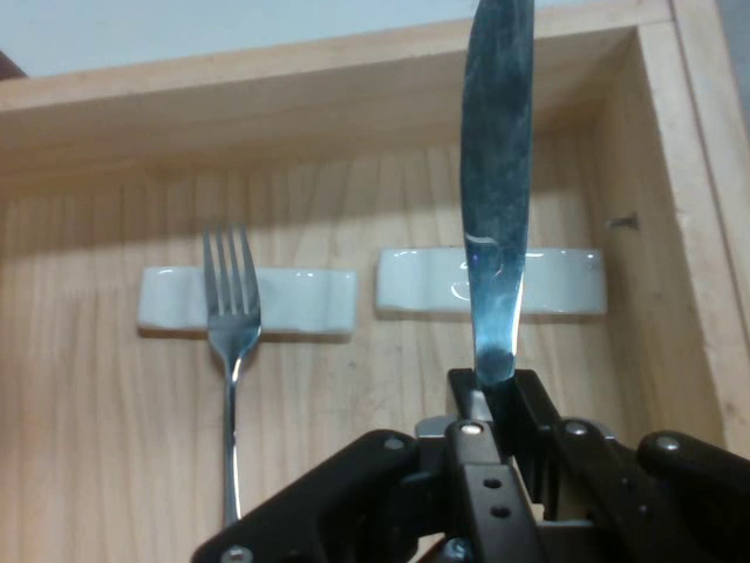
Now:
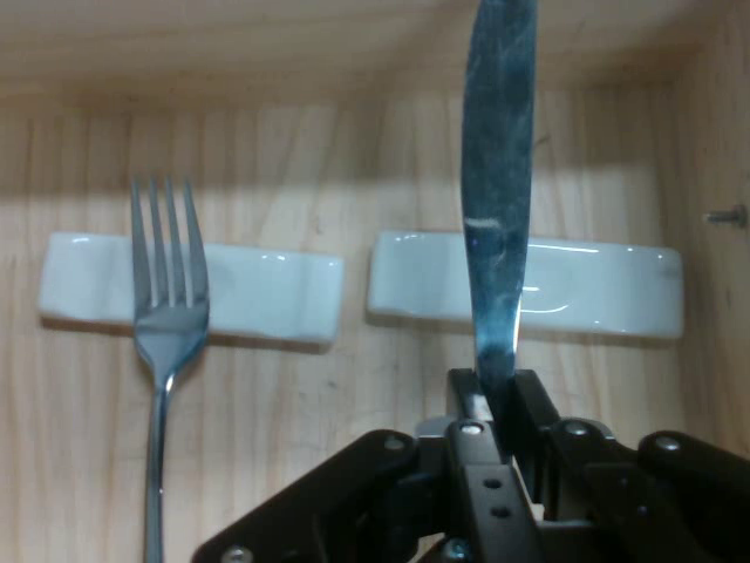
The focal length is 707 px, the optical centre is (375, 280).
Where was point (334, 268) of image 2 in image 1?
[350, 279]
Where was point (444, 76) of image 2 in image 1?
[422, 135]
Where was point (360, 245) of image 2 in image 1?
[368, 262]
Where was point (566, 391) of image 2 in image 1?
[526, 358]
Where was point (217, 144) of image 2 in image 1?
[259, 195]
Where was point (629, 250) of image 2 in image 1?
[564, 252]
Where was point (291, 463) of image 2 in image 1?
[326, 424]
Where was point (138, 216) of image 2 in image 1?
[206, 251]
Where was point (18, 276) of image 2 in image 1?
[119, 301]
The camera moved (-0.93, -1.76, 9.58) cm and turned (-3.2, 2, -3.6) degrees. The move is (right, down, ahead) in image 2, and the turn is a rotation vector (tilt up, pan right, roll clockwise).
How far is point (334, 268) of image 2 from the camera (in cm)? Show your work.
Match in image 1: (350, 279)
Lens distortion: small
Corrected for the turn = (350, 279) rotated by (3.2, -2, 3.6) degrees = (327, 237)
Shift in y = 237 - 268 = -31 px
Pixels from centre = 237 - 280 = -43 px
Depth = (focal length * move down - pixels from centre * move ahead) / shift = (707 * (-1.76) - (-43) * 9.58) / (-31) = (-1244.32 - (-411.94)) / (-31) = -832.38 / (-31) = 26.9 cm
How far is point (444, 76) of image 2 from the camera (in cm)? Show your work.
Match in image 1: (422, 135)
Lens distortion: small
Corrected for the turn = (422, 135) rotated by (3.2, -2, 3.6) degrees = (408, 96)
Shift in x = 408 - 444 = -36 px
Pixels from centre = 408 - 375 = 33 px
Depth = (focal length * move right - pixels from centre * move ahead) / shift = (707 * (-0.93) - 33 * 9.58) / (-36) = (-657.51 - 316.14) / (-36) = -973.65 / (-36) = 27.0 cm
